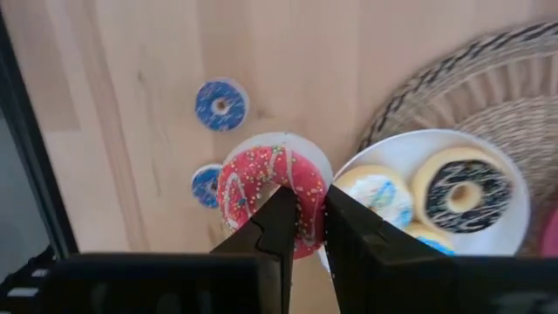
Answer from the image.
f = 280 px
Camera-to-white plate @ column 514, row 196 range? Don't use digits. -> Ten inches.
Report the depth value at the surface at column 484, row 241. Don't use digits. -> Ten inches.
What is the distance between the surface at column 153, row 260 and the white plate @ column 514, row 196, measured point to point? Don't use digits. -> Twelve inches.
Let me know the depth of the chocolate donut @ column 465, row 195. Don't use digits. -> Ten inches.
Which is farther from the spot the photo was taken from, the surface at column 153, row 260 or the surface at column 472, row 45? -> The surface at column 472, row 45.
